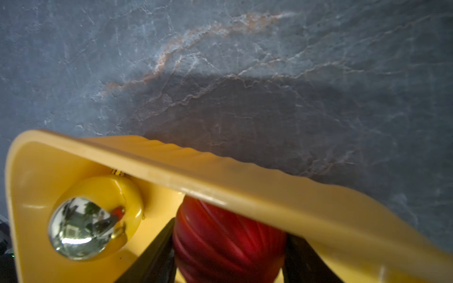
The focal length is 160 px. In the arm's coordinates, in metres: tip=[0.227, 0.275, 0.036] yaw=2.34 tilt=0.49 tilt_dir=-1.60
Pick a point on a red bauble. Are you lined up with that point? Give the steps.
Red bauble: at (228, 249)
Spot straight below the gripper: (228, 228)
Error right in the picture: about 0.010 m
Error up in the picture: about 0.014 m (measured parallel to the ground, though from here the point appears below the landing spot)
Picture right, in the arm's axes = (cos(yaw), sin(yaw)) = (cos(2.34), sin(2.34)) = (-0.696, 0.718)
Picture up, in the arm's axes = (-sin(yaw), cos(yaw)) = (-0.718, -0.696)
Move = error right * picture right + error up * picture up = 0.010 * (-0.696, 0.718) + 0.014 * (-0.718, -0.696) = (-0.017, -0.003) m
Goal = tip + move = (0.227, 0.275) + (-0.017, -0.003) = (0.210, 0.272) m
Length of the move = sqrt((-0.017)^2 + (-0.003)^2) = 0.017 m
Lined up (within 0.02 m)? 0.017 < 0.02, so yes
